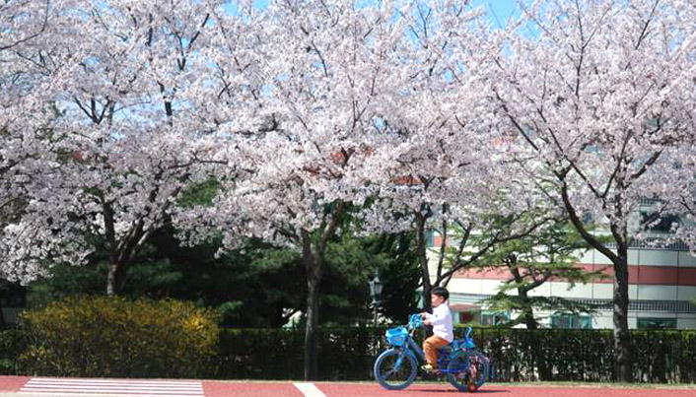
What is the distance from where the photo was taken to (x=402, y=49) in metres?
23.2

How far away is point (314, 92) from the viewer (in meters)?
22.0

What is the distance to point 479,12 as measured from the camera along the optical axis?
2356cm

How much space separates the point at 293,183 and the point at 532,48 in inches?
232

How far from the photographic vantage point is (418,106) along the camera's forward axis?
2088 cm

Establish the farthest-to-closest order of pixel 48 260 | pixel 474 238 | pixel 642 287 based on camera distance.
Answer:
pixel 642 287 → pixel 474 238 → pixel 48 260

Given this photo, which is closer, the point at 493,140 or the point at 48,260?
the point at 493,140

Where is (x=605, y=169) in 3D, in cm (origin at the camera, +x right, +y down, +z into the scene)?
(536, -59, 2178)

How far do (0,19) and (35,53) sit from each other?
2.61 m

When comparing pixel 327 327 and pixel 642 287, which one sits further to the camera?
pixel 642 287

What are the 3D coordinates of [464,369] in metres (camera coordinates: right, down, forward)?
(1.63, 2.39, 14.56)

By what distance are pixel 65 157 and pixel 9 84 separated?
2.13 meters

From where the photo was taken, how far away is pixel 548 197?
23375 mm

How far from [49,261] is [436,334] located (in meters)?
16.7

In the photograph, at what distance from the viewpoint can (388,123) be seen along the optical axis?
73.5 ft

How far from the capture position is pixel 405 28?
898 inches

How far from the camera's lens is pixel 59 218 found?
22891 mm

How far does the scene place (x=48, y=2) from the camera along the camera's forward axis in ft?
67.2

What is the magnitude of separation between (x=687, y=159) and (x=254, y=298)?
13.6m

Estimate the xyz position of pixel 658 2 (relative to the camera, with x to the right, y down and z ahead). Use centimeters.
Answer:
(641, -406, 2166)

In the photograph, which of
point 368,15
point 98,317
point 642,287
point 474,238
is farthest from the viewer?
point 642,287

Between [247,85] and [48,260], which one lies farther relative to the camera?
[48,260]

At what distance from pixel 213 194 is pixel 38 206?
5.77 m
